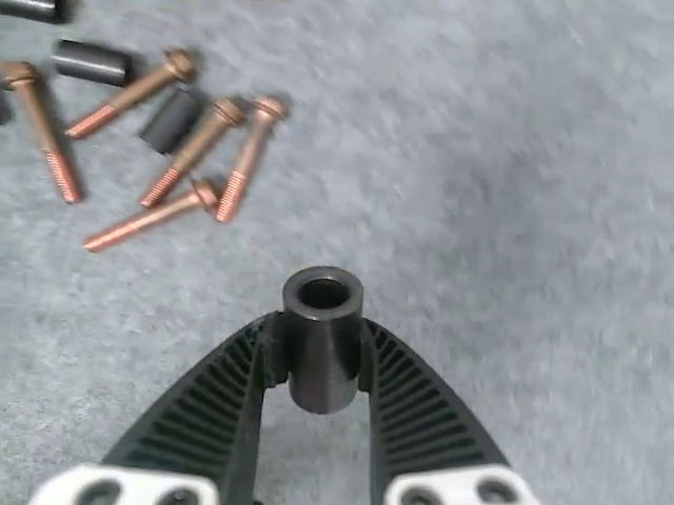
[request] Estimate the camera's range to the loose sleeve at (x=171, y=118). [mm] Answer in JSON.
[reply] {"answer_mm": 255}
[request] Does the bolts at (x=191, y=153) fall at a range of less than 200 millimeters from the camera? Answer in JSON.
[reply] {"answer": false}
[request] Is the camera closer to the spot at pixel (x=220, y=107) than to the spot at pixel (x=541, y=336)? Answer in JSON.
[reply] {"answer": true}
[request] Please estimate how far the bolts at (x=191, y=153) lies from the loose sleeve at (x=171, y=118). [mm] Answer in JSON.
[reply] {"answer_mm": 20}
[request] Depth reading at the spot at pixel (x=403, y=320)? [mm] Answer in JSON.
[reply] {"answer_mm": 293}
[request] From the camera, how far is the spot at pixel (x=340, y=485)? [mm] Answer in JSON.
[reply] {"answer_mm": 292}
[request] what is distance of the spot at pixel (x=484, y=93) to the camera
[mm] Answer in JSON.
[reply] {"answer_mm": 292}
[request] Can you measure the spot at pixel (x=482, y=143) to the spot at pixel (x=266, y=488)? [mm] Answer in JSON.
[reply] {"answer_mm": 247}
